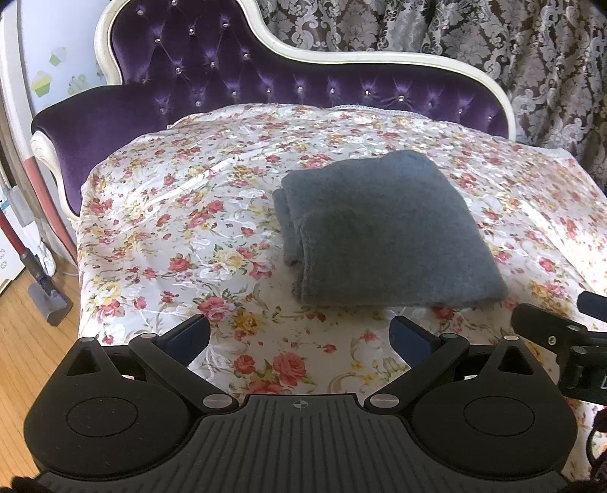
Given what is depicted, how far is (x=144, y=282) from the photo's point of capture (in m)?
0.21

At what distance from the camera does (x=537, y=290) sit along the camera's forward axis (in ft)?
0.70

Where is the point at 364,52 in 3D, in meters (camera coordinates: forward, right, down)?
(0.616, 0.175, -0.549)

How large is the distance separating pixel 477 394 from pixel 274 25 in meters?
0.89

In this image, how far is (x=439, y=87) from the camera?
0.60 meters

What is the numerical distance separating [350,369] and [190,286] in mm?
147

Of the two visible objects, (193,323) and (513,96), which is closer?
(193,323)

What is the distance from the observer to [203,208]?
0.33 m

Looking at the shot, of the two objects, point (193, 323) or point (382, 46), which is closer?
point (193, 323)

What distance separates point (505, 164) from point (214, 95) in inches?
29.79

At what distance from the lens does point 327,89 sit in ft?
2.23

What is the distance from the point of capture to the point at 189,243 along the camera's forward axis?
0.917 ft

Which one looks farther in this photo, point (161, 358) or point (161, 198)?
point (161, 198)

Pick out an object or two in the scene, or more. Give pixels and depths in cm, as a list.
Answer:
- purple tufted chaise [235,80]: 66.6 cm
- folded grey garment [383,231]: 23.2 cm
- floral cover [182,228]: 31.2 cm

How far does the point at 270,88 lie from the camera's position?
68.7 cm

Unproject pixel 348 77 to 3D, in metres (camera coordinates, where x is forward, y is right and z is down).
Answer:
(0.647, 0.130, -0.473)

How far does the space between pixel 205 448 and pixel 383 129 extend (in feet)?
2.04

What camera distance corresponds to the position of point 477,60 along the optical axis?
54.5cm
